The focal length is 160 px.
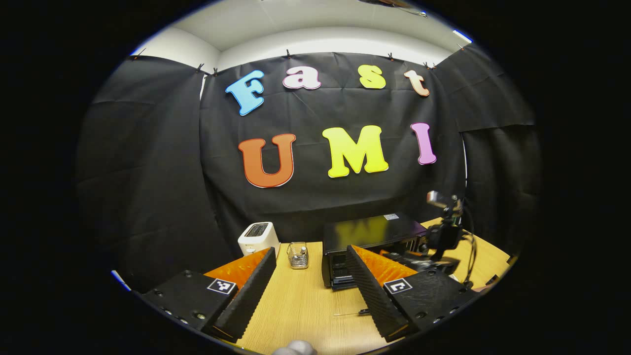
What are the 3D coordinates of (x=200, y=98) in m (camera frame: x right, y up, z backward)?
(-0.727, 0.597, -0.673)

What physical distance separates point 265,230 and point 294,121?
2.059 feet

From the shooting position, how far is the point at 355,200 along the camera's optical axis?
80.6cm

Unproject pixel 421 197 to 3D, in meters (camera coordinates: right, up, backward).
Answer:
(0.673, -0.125, -0.808)

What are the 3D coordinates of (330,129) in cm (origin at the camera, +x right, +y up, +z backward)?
(8.6, 30.4, -79.3)

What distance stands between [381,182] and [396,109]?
0.522 m

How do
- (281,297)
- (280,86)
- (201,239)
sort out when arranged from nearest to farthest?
1. (281,297)
2. (201,239)
3. (280,86)

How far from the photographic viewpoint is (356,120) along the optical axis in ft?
2.607

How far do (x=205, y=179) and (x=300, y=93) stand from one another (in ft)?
2.533

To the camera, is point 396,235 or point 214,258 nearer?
point 396,235

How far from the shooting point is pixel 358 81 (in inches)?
30.09

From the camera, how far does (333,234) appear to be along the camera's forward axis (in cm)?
48.0

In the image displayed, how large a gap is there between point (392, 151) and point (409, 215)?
458mm

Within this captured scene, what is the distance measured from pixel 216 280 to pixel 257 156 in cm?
78.7

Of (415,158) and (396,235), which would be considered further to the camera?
(415,158)

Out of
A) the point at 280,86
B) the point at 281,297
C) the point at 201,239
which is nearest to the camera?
the point at 281,297

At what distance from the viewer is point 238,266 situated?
0.095m

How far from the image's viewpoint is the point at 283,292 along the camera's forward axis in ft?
1.297

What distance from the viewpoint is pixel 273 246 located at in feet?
1.946

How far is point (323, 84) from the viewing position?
2.517 feet

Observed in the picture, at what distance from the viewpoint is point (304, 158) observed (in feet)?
2.616

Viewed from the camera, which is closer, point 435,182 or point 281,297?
point 281,297

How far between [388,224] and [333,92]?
0.813 metres
